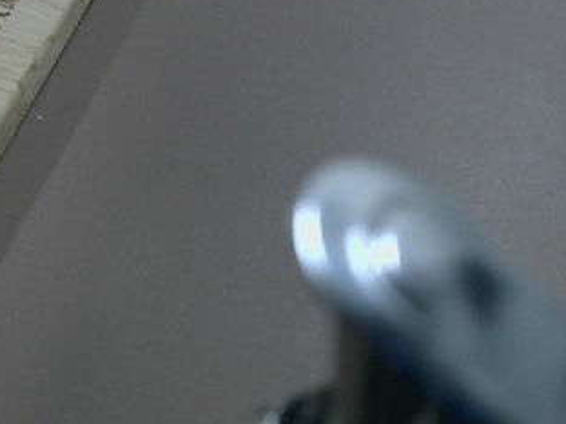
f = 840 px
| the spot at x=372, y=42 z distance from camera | 0.37 meters. |
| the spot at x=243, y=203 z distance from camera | 0.33 meters. |
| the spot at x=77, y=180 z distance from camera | 0.32 meters. |
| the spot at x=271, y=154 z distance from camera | 0.34 meters. |
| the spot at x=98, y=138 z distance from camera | 0.33 meters. |
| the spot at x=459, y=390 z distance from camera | 0.15 meters. |
